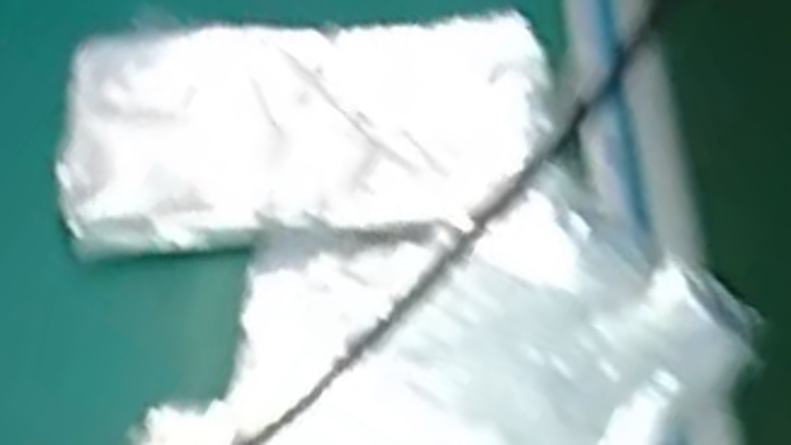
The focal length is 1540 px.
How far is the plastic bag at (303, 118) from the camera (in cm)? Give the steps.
Endpoints: (57, 150), (549, 125)
True span ≈ 21.8 cm
Span in pixels = √((549 − 57)² + (150 − 125)²) = 493 px
Depth = focal length × true span / span in pixels = 1540 × 21.8 / 493 = 68.1 cm
